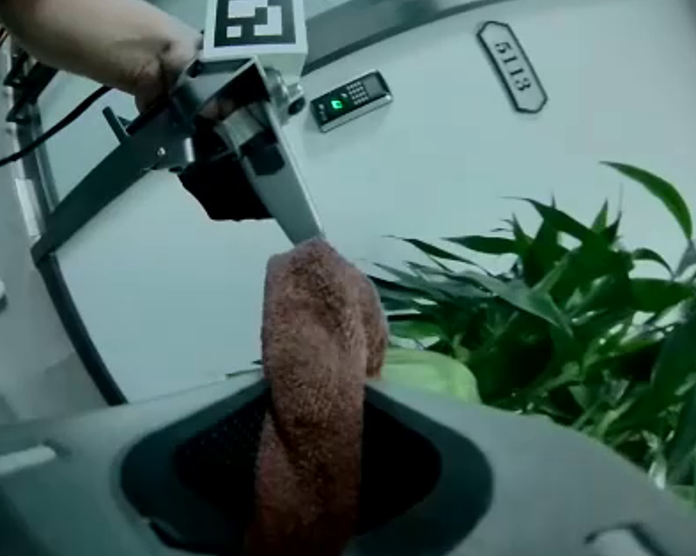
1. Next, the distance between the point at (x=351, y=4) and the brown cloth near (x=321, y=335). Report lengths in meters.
0.838 meters or so.
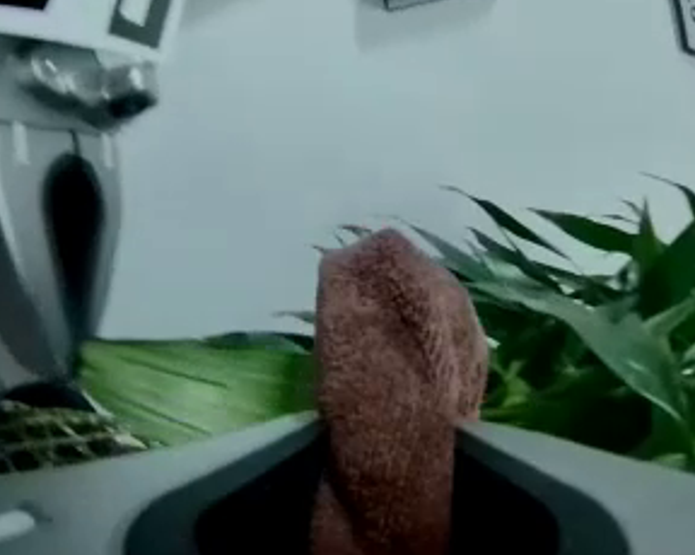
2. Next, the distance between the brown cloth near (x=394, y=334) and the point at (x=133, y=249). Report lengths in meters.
0.817 meters or so.
